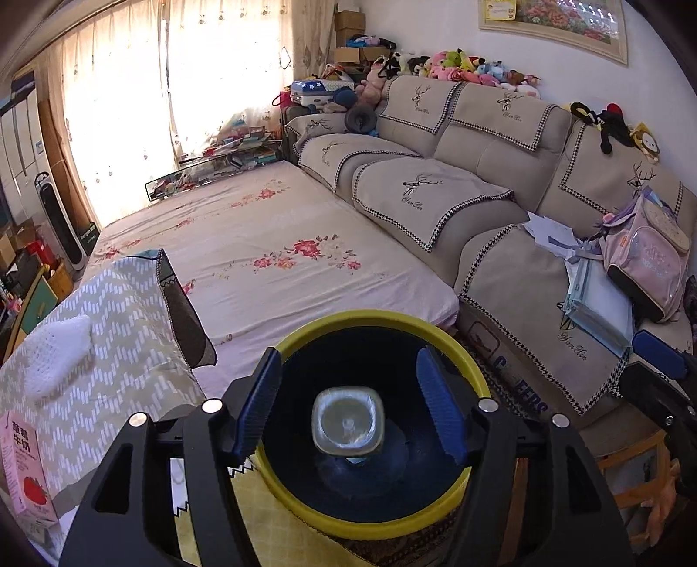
(1) Give an estimate of the distance between the spot at <207, 178> and the spot at <361, 277>.
[A] 108.3cm
[B] 66.3cm
[C] 177.1cm
[D] 289.5cm
Solution: [C] 177.1cm
(2) Give an estimate of the distance between the spot at <575, 292> and the spot at <297, 266>.
[A] 21.8cm
[B] 99.2cm
[C] 46.5cm
Solution: [B] 99.2cm
(3) Give an estimate of the distance between the spot at <525, 244> and the spot at <338, 84>.
[A] 352.4cm
[B] 104.7cm
[C] 192.0cm
Solution: [C] 192.0cm
